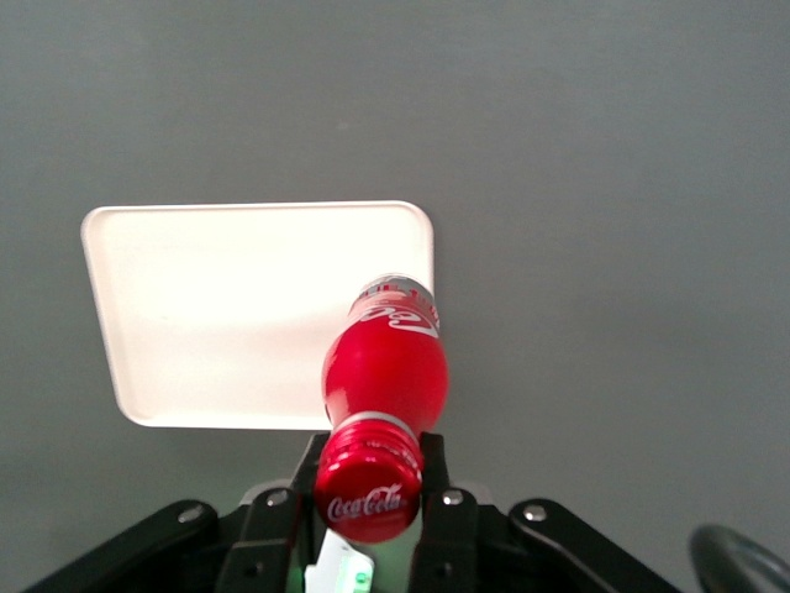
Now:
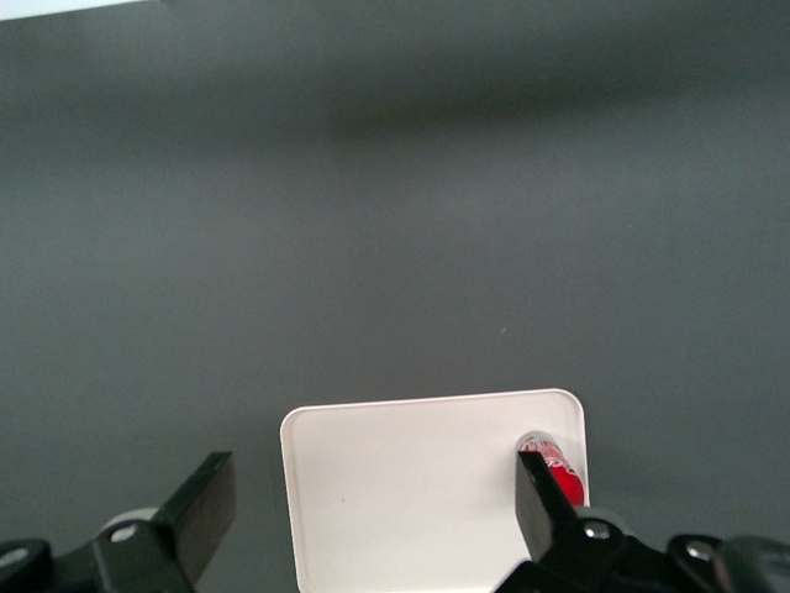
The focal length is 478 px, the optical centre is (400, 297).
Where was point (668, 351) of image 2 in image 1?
[541, 166]
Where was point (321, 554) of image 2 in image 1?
[143, 372]
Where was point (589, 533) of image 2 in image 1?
on the gripper
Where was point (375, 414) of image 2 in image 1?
[194, 220]
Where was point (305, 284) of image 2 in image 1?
[101, 49]
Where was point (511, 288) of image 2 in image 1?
[356, 70]
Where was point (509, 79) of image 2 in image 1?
out of view
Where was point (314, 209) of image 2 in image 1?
out of view
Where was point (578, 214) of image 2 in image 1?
out of view
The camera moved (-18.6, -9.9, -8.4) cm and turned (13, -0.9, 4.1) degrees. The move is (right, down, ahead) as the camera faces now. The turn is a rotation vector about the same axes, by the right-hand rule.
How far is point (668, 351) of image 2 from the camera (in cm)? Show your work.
In image 1: (541, 166)
Lens distortion: small
Without the rotation = (541, 166) rotated by (-13, 0.9, -4.1) degrees = (538, 268)
Disparity in x = 538 − 668 = -130 px
Pixels from centre = 538 − 400 = 138 px
Depth = (focal length × move right − pixels from centre × move ahead) ÷ disparity = (478 × (-18.6) − 138 × (-8.4)) ÷ (-130) = (-8890.8 − (-1159.2)) ÷ (-130) = -7731.6 ÷ (-130) = 59.5 cm
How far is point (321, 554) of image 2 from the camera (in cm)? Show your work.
In image 1: (143, 372)
Lens distortion: small
Without the rotation = (143, 372) rotated by (-13, 0.9, -4.1) degrees = (146, 508)
Disparity in x = 146 − 321 = -175 px
Pixels from centre = 146 − 400 = -254 px
Depth = (focal length × move right − pixels from centre × move ahead) ÷ disparity = (478 × (-18.6) − (-254) × (-8.4)) ÷ (-175) = (-8890.8 − 2133.6) ÷ (-175) = -11024.4 ÷ (-175) = 63.0 cm
